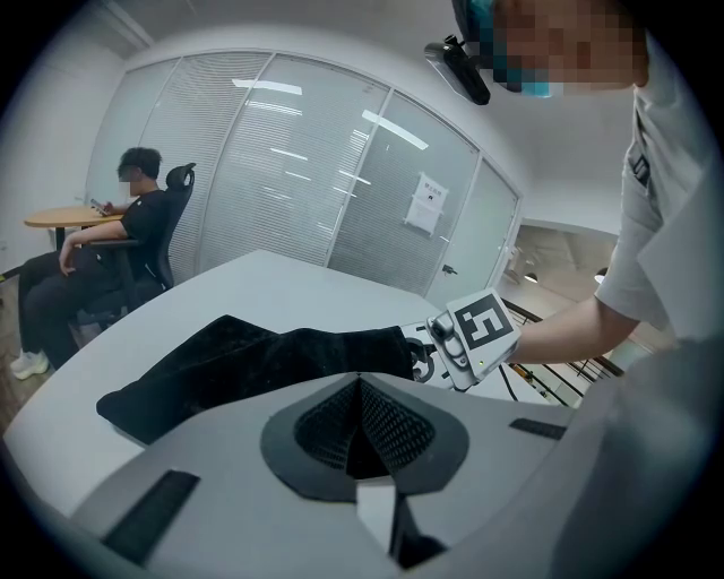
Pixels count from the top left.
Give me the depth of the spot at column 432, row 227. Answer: Approximately 148.5 centimeters
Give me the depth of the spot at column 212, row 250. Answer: Approximately 109.6 centimeters
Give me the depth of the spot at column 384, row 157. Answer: Approximately 117.6 centimeters
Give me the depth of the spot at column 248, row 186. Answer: Approximately 102.0 centimeters
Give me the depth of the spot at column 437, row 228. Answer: Approximately 149.9 centimeters
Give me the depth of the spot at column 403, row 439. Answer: Approximately 6.4 centimeters
